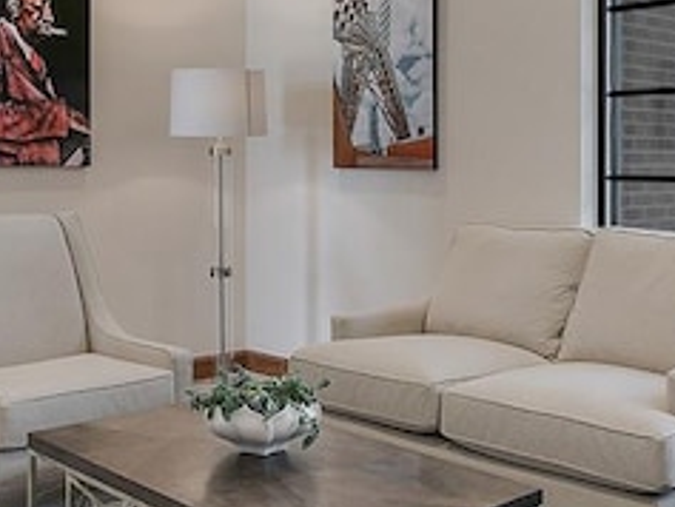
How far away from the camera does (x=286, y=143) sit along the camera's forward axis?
5233mm

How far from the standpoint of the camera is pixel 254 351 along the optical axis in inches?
217

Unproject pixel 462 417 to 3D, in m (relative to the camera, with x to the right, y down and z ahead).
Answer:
(0.36, 0.47, 3.08)

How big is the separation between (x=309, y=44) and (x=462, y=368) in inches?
90.5

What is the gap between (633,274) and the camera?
3.41 metres

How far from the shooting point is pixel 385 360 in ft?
11.2

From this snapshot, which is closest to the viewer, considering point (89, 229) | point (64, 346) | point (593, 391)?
point (593, 391)

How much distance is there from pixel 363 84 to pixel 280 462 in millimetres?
2558

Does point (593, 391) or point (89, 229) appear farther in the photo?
point (89, 229)

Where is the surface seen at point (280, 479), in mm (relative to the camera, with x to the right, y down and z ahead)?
(-129, 506, 2414)

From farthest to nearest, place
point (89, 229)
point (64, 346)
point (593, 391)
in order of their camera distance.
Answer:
point (89, 229) > point (64, 346) > point (593, 391)

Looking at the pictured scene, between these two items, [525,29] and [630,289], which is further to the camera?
[525,29]

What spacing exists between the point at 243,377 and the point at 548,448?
85cm

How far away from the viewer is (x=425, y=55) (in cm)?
442

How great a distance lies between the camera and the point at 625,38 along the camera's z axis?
3.93 metres

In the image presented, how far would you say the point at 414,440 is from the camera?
3.29m

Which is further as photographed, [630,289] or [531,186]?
[531,186]

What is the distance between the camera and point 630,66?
3.92 metres

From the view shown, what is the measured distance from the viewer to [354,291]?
4.94 meters

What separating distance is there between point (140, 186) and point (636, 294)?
103 inches

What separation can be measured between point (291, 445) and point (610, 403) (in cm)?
86

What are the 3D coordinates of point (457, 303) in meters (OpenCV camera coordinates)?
(0.44, 0.18, 3.89)

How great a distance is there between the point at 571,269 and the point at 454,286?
47cm
